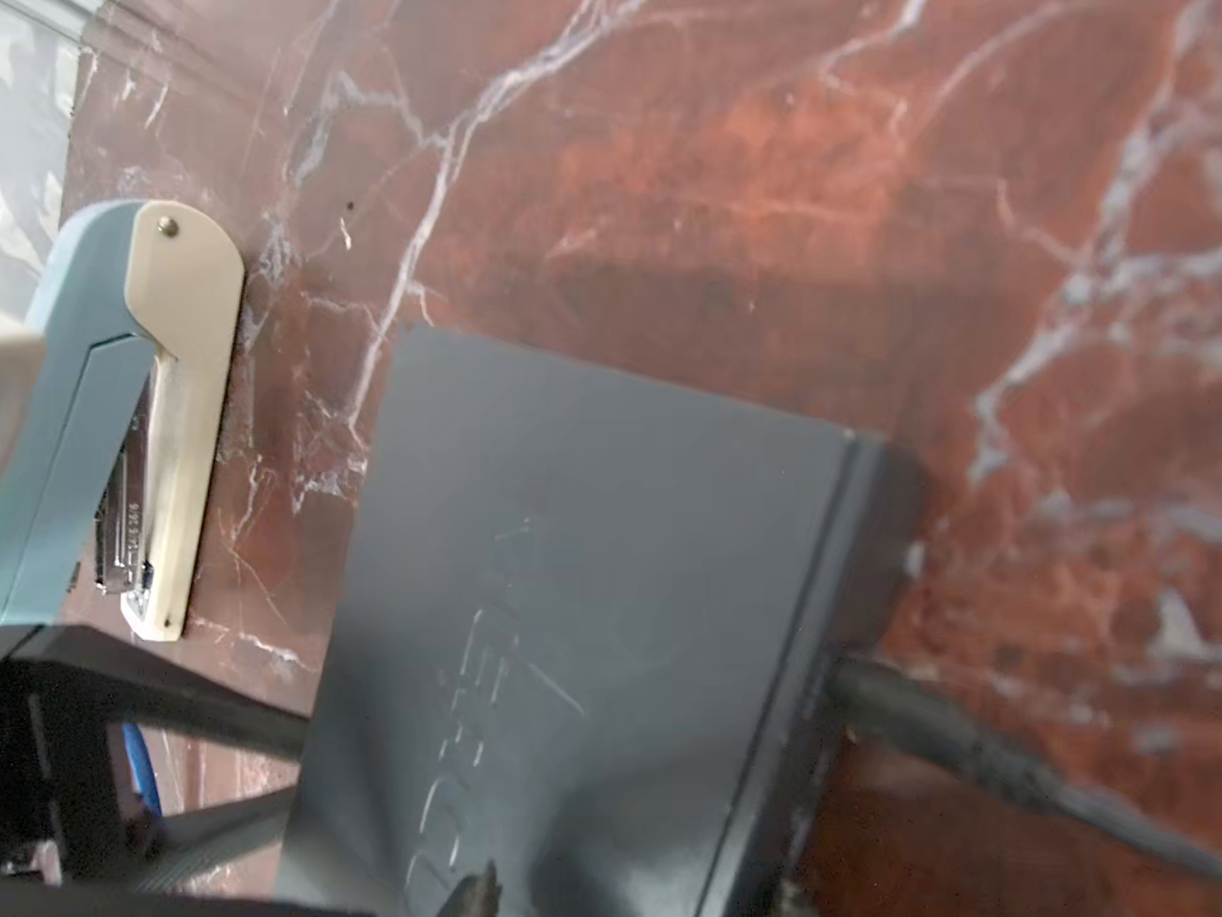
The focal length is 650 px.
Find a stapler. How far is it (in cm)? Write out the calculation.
Location: (136, 304)
Endpoints: (66, 592), (135, 201)
Apparent size = √((135 - 66)² + (592 - 201)²) = 397 px
Actual size ≈ 12.8 cm
Depth = focal length · actual size / apparent size = 650 · 12.8 / 397 = 21.0 cm
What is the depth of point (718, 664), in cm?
8.4
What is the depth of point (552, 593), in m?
0.10
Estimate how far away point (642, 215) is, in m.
0.13
